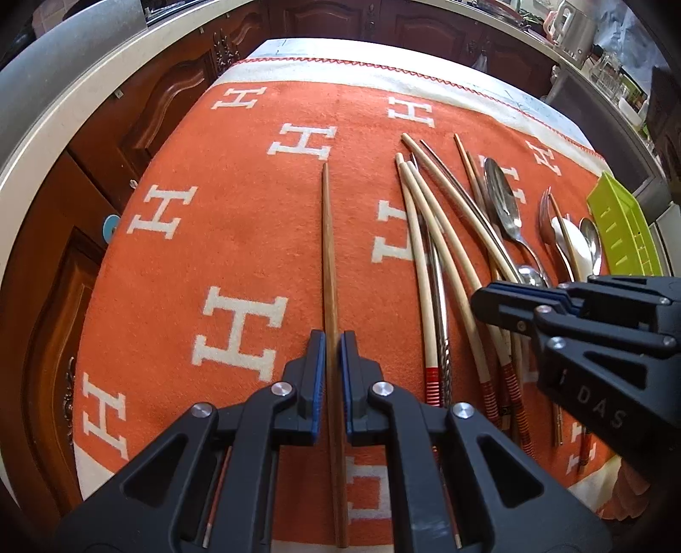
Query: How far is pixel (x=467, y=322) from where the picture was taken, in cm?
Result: approximately 13.2 centimeters
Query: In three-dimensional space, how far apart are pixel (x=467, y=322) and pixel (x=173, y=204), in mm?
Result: approximately 206 millimeters
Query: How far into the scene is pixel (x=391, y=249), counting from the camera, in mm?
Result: approximately 152 millimeters
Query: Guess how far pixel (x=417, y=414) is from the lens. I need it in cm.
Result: approximately 6.6 centimeters
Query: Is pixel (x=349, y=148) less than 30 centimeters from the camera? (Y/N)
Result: Y
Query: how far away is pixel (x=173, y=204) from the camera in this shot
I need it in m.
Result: approximately 0.159 meters
